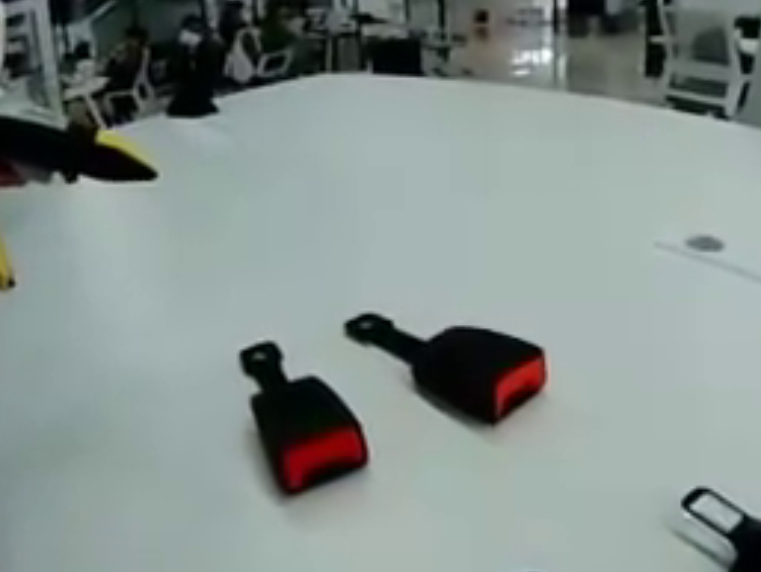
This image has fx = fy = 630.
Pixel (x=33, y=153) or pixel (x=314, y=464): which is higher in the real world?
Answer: Pixel (x=33, y=153)
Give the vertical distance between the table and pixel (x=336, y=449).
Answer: 2.0 cm
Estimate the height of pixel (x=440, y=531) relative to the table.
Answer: 0.0 cm
